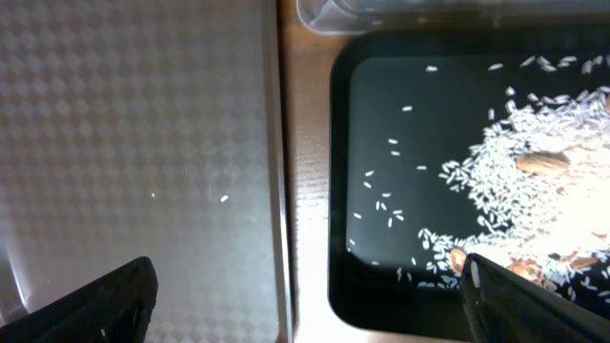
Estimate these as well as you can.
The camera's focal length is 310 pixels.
Prompt: Say the depth of pixel x=57, y=28. Answer in inches. Tell me briefly.
Response: That's 9.2 in.

Prompt: What's the straight distance from the glossy black tray seen at x=400, y=239 over to pixel x=555, y=76? Answer in inches. Tell me briefly.
Response: The distance is about 5.5 in.

Prompt: Estimate how far from the lens pixel x=72, y=221 is. Answer in inches. Tell me briefly.
Response: 11.0 in or so.

Prompt: Give the depth of pixel x=555, y=76 relative to the camera. Answer in inches. Tell me briefly.
Response: I'd estimate 7.2 in.

Prompt: Report the depth value at pixel x=224, y=97. Answer in inches. Tell me briefly.
Response: Roughly 8.8 in from the viewpoint.

Prompt: How far would I have to move to get from pixel x=280, y=191 to pixel x=72, y=221 in a straight line? Answer in inches. Tell me briefly.
Response: Looks like 7.9 in.

